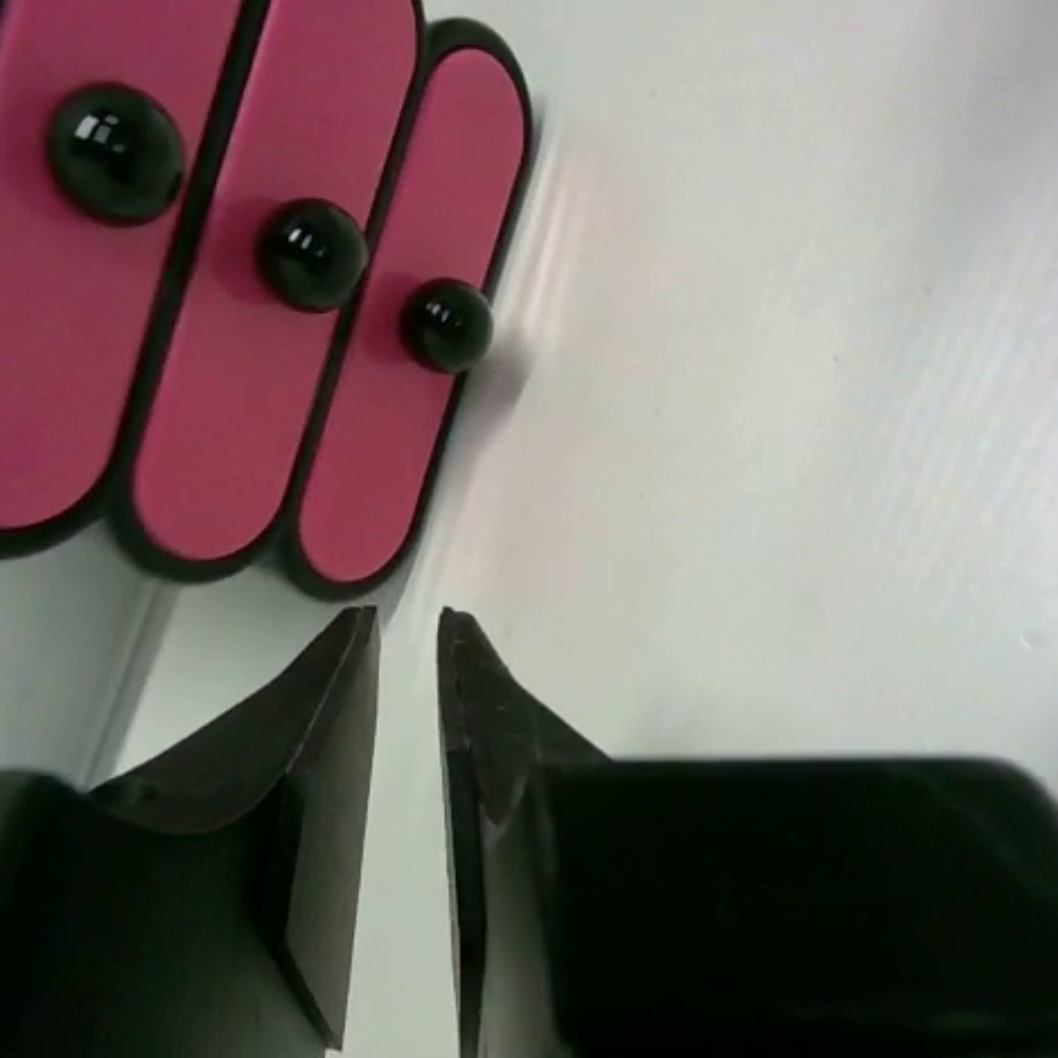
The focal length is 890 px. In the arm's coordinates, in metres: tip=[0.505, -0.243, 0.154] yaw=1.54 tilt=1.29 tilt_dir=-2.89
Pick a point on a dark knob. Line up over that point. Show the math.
Dark knob: at (113, 145)
Where the gripper would land: (741, 694)
Gap right in the image ≈ -0.052 m
Gap up in the image ≈ 0.108 m
Image right, in the arm's axes = (cos(yaw), sin(yaw)) = (cos(1.54), sin(1.54)) = (0.031, 1.000)
Image up, in the arm's axes = (-sin(yaw), cos(yaw)) = (-1.000, 0.031)
Move = gap right · image right + gap up · image up = -0.052 · (0.031, 1.000) + 0.108 · (-1.000, 0.031) = (-0.110, -0.049) m
Goal = tip + move = (0.505, -0.243) + (-0.110, -0.049) = (0.395, -0.292) m
Distance to move = √((-0.110)² + (-0.049)²) = 0.120 m
Already lined up (within 0.02 m)? 0.120 ≥ 0.02, so no
